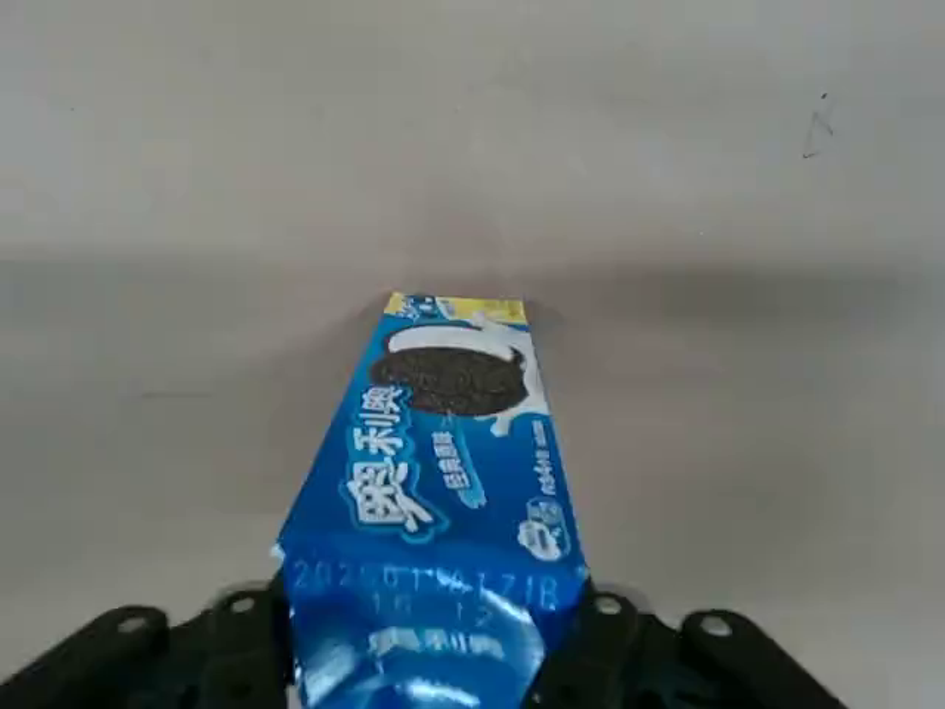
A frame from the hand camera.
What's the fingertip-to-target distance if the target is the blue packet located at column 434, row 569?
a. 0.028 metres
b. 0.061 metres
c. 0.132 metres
b. 0.061 metres
